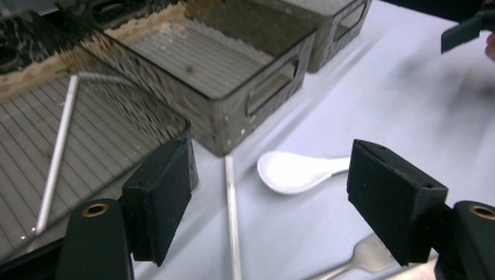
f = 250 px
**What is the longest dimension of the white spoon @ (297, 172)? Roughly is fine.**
Around 7 cm, longest side.

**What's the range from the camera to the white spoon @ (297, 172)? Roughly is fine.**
23 cm or so.

